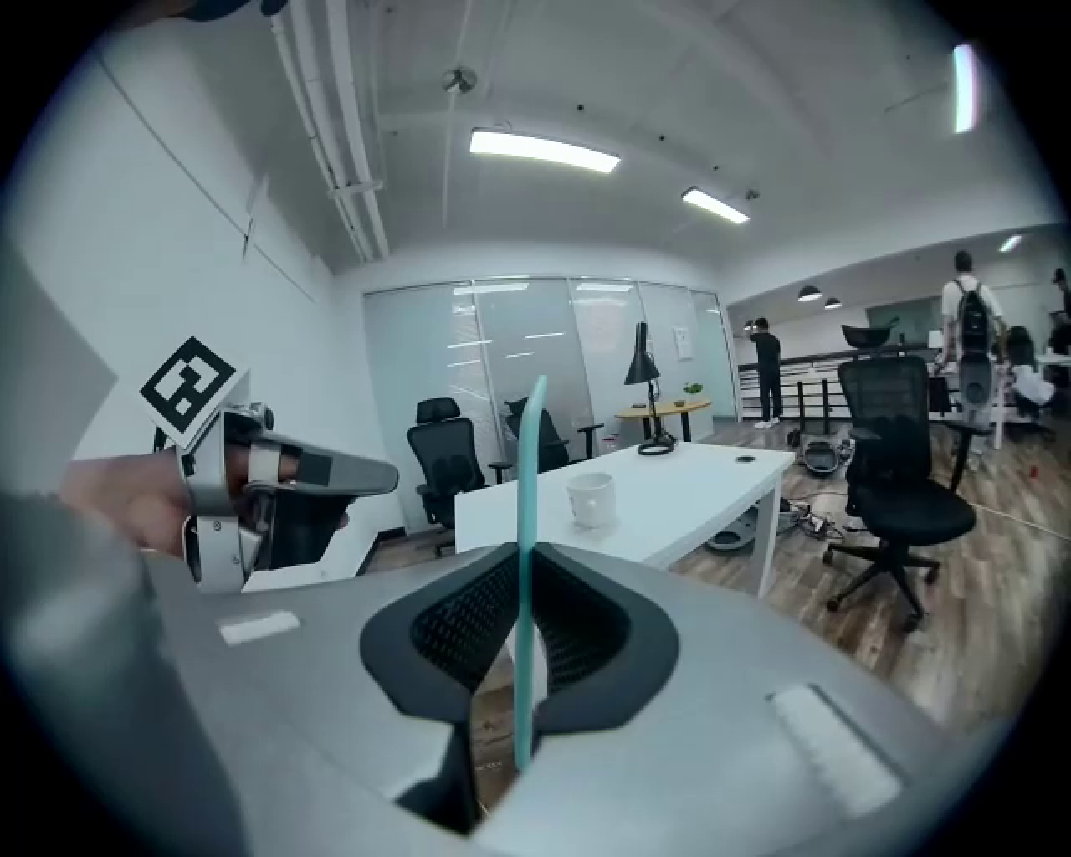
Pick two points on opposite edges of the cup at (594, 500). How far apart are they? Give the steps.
Physical size: about 8.5 cm
Opposite edges: (571, 504), (614, 497)
Size in the image = sqrt((614 - 571)^2 + (504 - 497)^2) = 44 px
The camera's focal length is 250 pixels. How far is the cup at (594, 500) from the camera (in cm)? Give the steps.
Distance = focal length * physical size / size in the image = 250 * 8.5 / 44 = 48.3 cm
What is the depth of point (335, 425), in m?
1.692
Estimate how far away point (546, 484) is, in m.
0.801
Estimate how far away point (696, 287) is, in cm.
330.6
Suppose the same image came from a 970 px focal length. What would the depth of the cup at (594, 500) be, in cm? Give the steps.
Distance = focal length * physical size / size in the image = 970 * 8.5 / 44 = 187.4 cm
